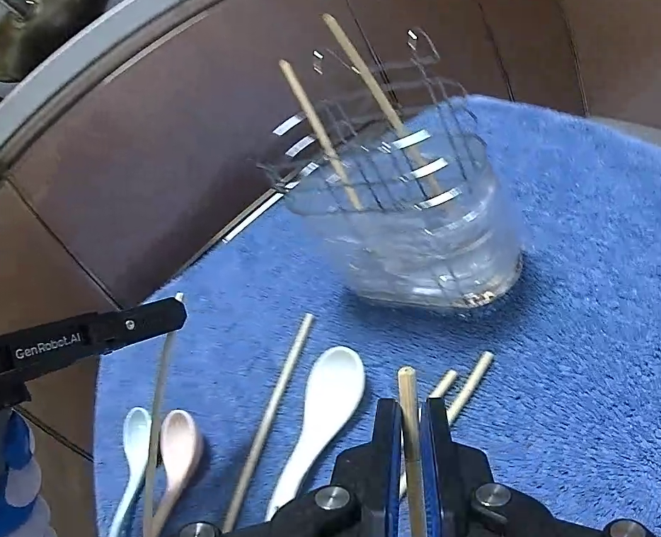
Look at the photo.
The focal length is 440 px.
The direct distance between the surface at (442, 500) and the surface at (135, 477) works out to 13.0 inches.
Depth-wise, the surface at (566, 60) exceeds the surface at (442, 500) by 33.2 inches.
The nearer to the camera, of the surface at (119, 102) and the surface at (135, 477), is the surface at (135, 477).
